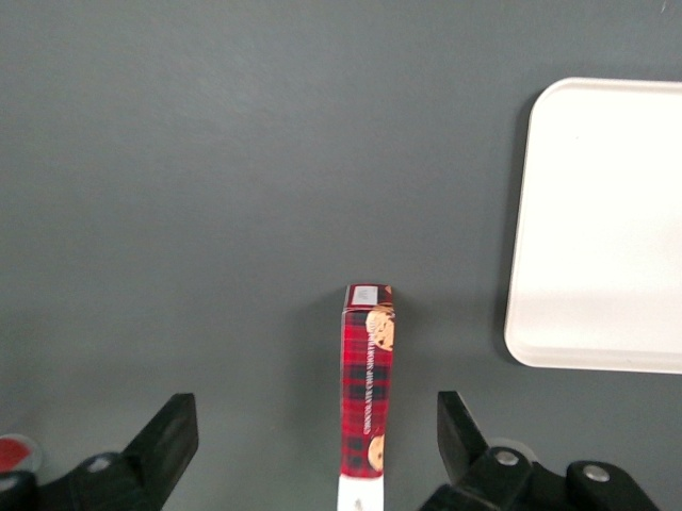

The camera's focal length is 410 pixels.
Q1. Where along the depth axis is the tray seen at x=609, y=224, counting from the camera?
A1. 38cm.

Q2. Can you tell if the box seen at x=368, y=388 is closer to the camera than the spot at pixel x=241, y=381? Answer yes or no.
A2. Yes.

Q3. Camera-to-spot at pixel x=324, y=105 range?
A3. 36cm.

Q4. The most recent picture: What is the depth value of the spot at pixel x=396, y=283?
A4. 40cm.

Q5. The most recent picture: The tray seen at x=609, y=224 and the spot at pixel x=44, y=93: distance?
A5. 52cm.

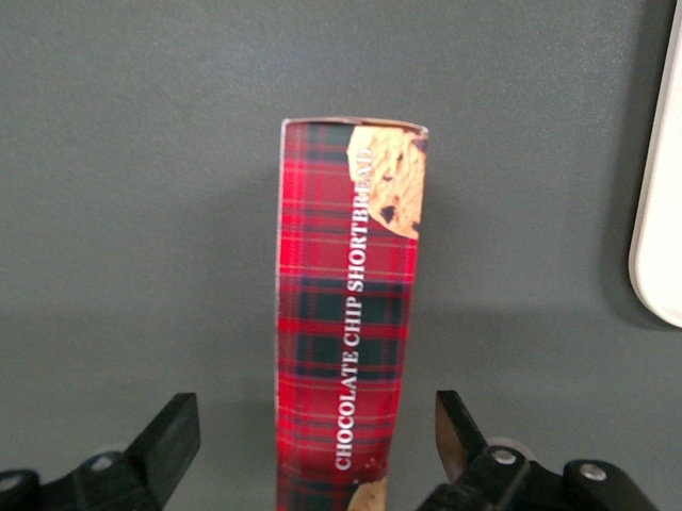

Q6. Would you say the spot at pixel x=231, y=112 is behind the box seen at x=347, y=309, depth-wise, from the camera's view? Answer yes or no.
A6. Yes.

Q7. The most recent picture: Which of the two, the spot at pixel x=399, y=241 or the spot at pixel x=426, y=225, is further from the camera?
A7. The spot at pixel x=426, y=225.

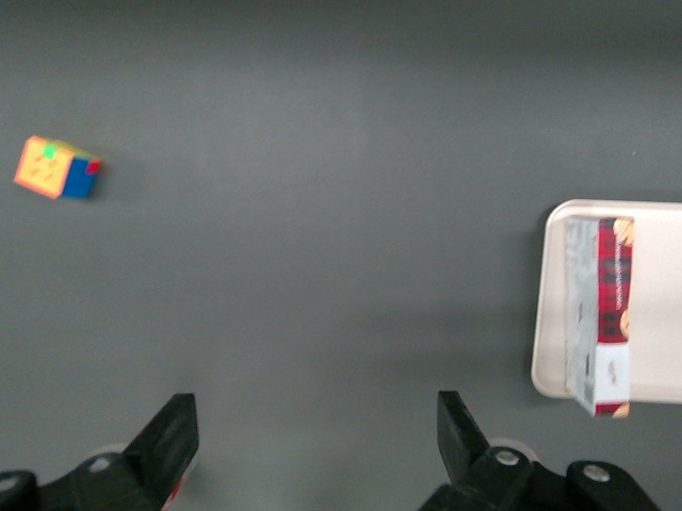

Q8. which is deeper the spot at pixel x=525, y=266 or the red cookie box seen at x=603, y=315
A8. The spot at pixel x=525, y=266.

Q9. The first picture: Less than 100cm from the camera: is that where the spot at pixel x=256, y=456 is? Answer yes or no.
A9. Yes.

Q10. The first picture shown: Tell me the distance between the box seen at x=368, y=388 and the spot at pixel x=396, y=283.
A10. 11cm.

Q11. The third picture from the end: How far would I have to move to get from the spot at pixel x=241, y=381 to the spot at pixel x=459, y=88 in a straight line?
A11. 35cm.

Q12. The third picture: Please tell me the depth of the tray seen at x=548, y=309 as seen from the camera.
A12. 53cm.

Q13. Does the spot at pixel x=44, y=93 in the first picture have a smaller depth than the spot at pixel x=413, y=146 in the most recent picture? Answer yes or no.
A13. Yes.

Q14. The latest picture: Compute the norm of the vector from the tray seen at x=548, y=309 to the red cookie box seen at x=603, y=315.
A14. 9cm.

